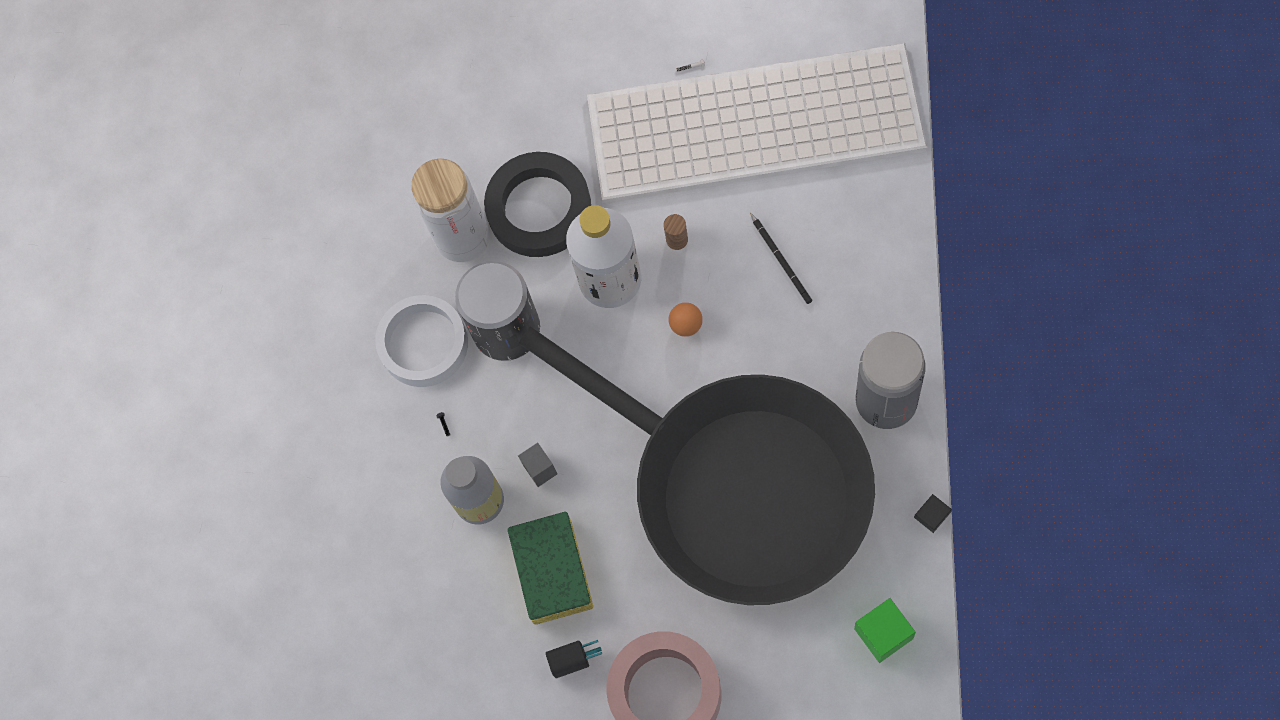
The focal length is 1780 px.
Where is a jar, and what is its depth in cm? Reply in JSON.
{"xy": [890, 380], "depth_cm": 172.5}
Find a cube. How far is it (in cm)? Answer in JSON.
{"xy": [884, 630], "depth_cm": 174.0}
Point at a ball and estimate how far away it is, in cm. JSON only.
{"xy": [685, 319], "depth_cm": 186.8}
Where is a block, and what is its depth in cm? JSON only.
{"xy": [537, 464], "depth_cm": 182.5}
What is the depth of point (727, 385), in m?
1.836
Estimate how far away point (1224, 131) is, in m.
2.872
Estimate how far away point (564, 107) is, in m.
1.998
